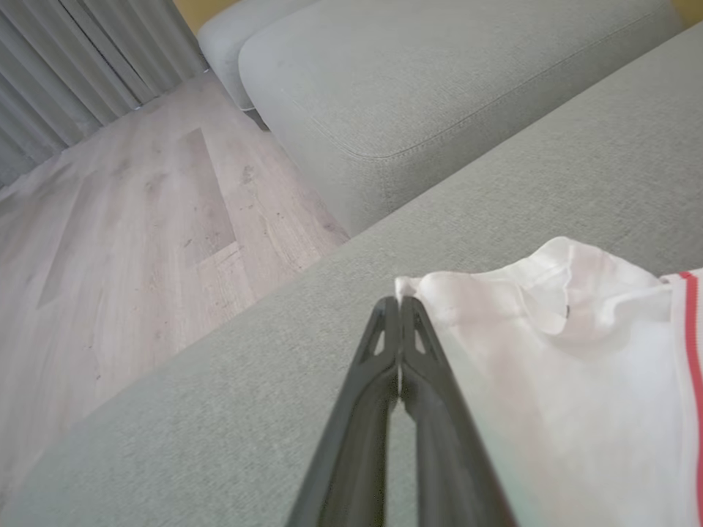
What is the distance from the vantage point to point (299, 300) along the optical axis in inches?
10.46

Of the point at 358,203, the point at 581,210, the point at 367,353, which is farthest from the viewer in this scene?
the point at 358,203

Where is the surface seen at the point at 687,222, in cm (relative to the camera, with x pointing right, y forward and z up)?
(17.3, 16.1, 2.2)

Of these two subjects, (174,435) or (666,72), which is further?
(666,72)

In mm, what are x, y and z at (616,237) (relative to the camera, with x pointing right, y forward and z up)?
(141, 174, 14)

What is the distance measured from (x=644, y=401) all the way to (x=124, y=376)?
1002 mm

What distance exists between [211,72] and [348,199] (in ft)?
9.411

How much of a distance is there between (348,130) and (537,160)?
291 mm

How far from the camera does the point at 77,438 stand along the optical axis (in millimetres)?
272

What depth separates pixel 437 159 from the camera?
42.0 cm

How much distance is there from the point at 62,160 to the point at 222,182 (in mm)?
2056

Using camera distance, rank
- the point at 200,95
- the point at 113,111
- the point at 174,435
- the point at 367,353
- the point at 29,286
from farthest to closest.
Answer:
the point at 113,111
the point at 200,95
the point at 29,286
the point at 174,435
the point at 367,353

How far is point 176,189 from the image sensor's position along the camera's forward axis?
1.519m

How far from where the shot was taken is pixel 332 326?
0.226 m

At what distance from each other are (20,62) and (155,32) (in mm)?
896

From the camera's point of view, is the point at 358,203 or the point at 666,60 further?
the point at 358,203

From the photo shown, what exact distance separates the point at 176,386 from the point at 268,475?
0.118 metres

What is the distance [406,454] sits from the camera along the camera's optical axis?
0.145 meters

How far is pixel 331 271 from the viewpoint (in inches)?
10.87

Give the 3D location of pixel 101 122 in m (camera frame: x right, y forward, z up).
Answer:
(-1.899, 2.954, 1.075)

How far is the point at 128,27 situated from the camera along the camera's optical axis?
271.3 cm

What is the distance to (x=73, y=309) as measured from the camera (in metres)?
1.183

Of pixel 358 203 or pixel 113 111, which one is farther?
pixel 113 111
